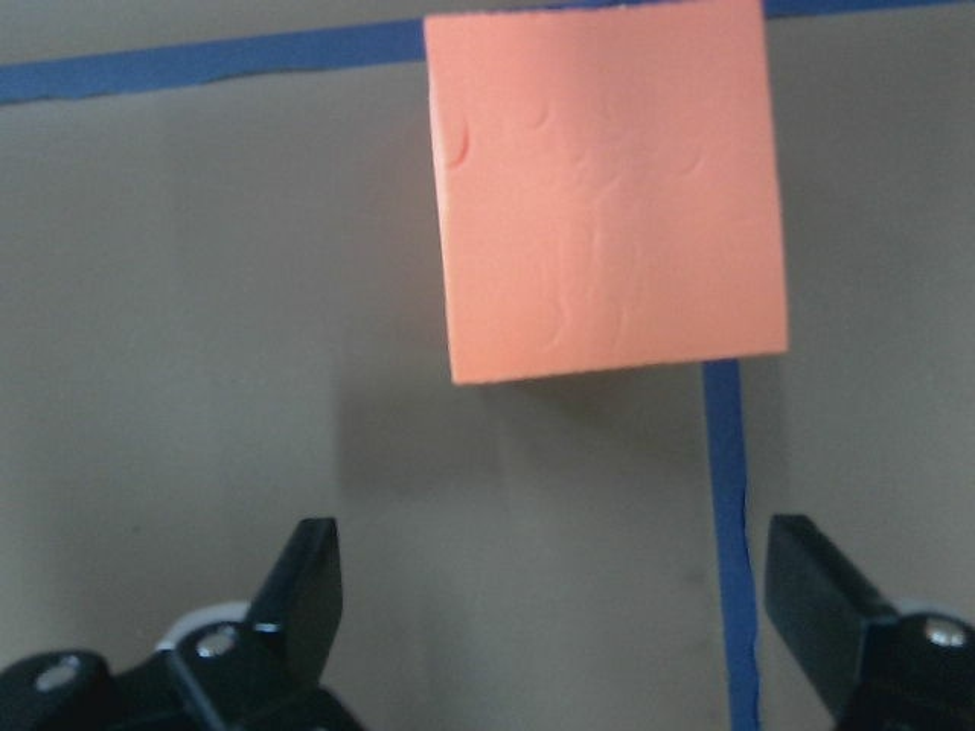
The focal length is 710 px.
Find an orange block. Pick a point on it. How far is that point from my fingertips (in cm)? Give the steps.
Where the fingertips would meet: pixel (551, 536), depth ~ 15.9 cm
Orange block: pixel (607, 189), depth ~ 12.6 cm
Forward = object depth - fingertip depth = 12.6 - 15.9 = -3.3 cm
Right of the fingertips ~ 0.8 cm
Down from the fingertips ~ -6.9 cm
Straight-line distance = sqrt(forward**2 + right**2 + down**2) = sqrt((-3.3)**2 + 0.8**2 + (-6.9)**2) = 7.7 cm
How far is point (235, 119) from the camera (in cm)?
17.5
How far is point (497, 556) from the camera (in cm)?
19.1
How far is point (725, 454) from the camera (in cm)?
19.2
